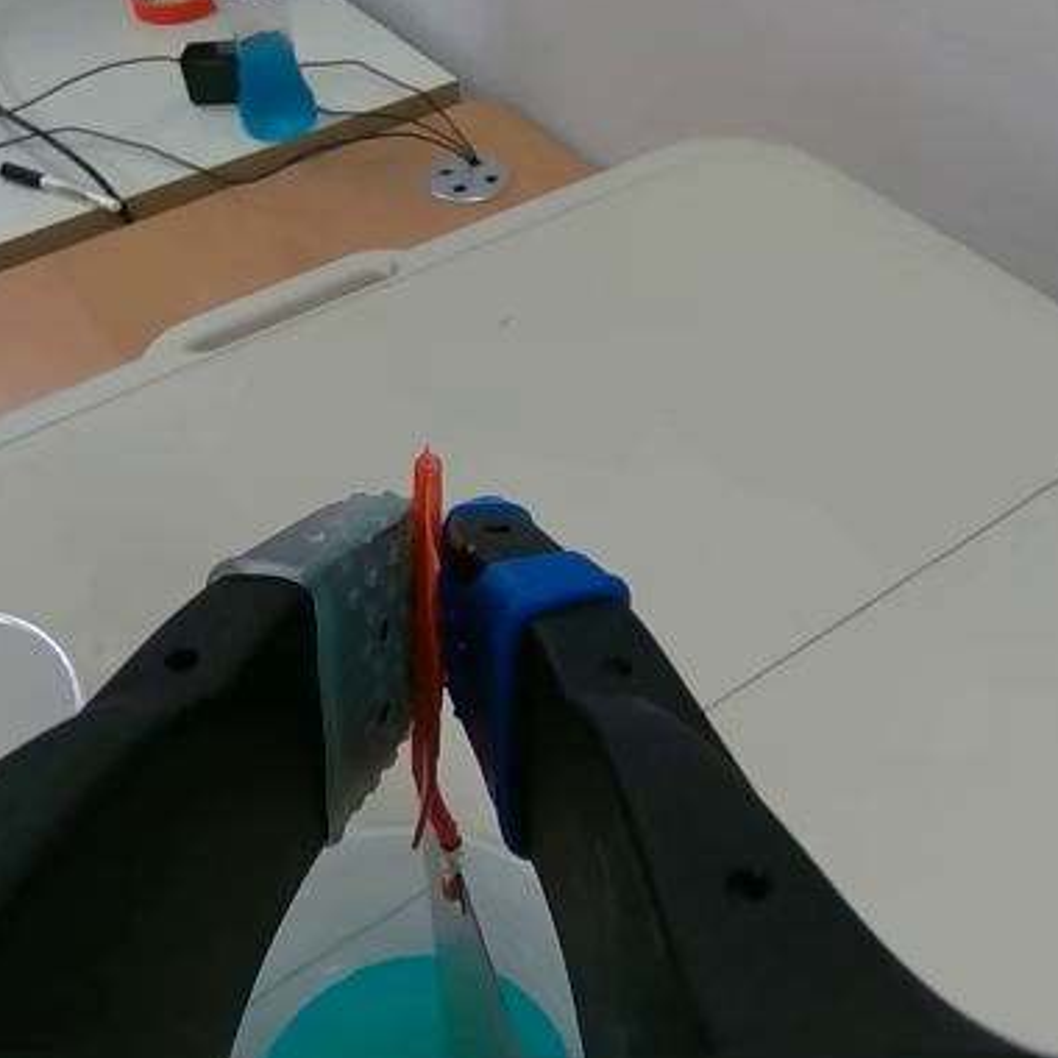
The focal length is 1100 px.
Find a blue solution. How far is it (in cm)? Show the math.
Pixel: (277, 101)
Endpoints: (274, 31), (279, 140)
Apparent size = √((279 - 274)² + (140 - 31)²) = 109 px
True size ≈ 9.1 cm
Depth = focal length · true size / apparent size = 1100 · 9.1 / 109 = 91.8 cm
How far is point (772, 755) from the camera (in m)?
0.34
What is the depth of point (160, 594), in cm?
38.5
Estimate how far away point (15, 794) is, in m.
0.07
